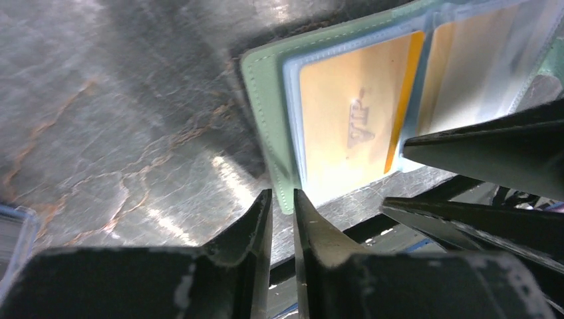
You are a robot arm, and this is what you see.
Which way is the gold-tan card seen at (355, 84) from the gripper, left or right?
right
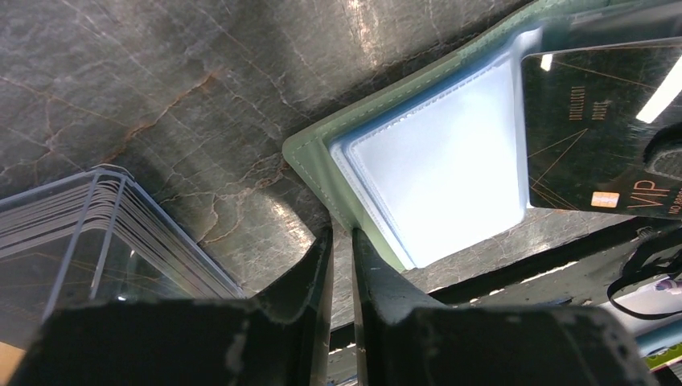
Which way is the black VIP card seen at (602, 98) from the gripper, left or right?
right
